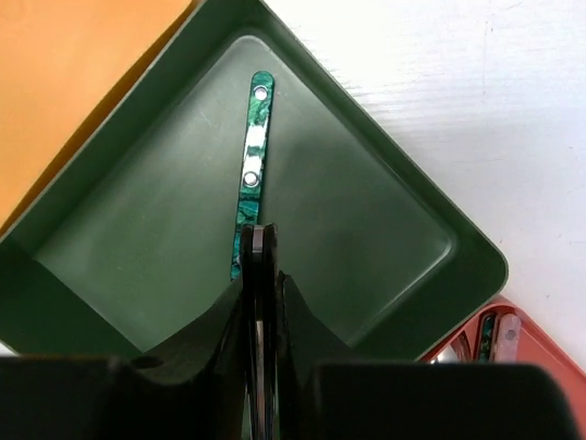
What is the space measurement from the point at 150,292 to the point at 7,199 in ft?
0.336

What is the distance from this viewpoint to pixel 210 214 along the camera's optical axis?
0.254m

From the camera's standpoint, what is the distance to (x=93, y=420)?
0.100 feet

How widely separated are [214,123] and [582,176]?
0.699 feet

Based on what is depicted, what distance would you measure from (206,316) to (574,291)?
9.78 inches

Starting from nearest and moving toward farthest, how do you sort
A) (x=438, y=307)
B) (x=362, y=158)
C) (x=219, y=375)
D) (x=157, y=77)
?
1. (x=219, y=375)
2. (x=157, y=77)
3. (x=438, y=307)
4. (x=362, y=158)

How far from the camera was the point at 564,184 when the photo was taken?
248 mm

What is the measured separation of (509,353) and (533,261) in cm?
5.6

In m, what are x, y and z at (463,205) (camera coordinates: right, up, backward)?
(0.100, 0.008, -0.252)

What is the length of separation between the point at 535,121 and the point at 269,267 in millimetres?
199

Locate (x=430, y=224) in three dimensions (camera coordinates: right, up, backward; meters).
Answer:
(0.081, -0.003, -0.252)

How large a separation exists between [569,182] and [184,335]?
24.6cm

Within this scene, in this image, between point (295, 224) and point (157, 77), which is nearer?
point (157, 77)

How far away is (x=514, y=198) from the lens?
0.819ft

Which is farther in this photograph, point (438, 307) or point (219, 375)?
point (438, 307)

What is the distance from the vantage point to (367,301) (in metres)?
0.261

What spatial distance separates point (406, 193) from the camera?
249mm

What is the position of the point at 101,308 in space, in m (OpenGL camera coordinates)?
(-0.122, -0.056, -0.265)

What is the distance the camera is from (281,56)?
0.777ft

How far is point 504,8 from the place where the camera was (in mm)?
232

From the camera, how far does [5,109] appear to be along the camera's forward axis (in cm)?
24.3

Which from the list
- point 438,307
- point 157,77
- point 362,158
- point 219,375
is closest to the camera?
point 219,375

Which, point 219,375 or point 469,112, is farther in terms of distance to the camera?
point 469,112
